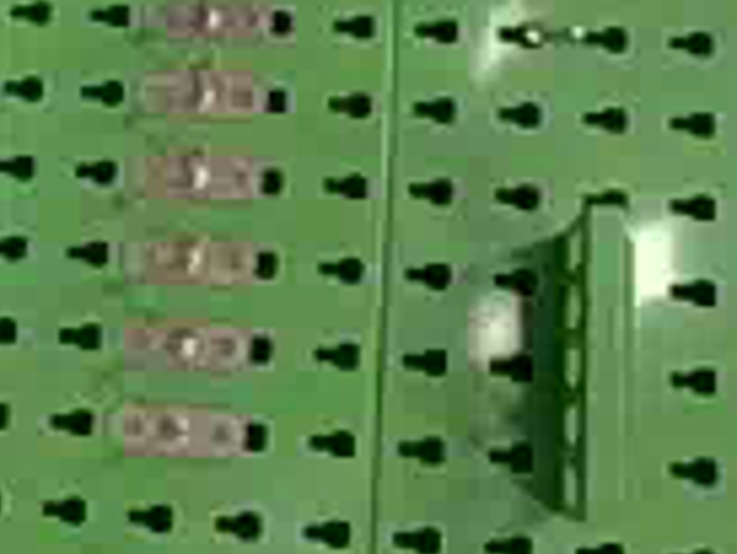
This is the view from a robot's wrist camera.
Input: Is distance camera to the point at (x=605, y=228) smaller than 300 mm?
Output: nope
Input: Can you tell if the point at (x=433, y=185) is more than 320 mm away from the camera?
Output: yep
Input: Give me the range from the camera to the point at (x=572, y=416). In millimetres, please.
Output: Approximately 651 mm.
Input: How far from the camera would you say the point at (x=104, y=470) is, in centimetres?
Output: It's about 66 cm away.
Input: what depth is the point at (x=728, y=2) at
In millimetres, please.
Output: It's 734 mm away.
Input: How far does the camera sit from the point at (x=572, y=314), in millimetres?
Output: Roughly 659 mm from the viewpoint.
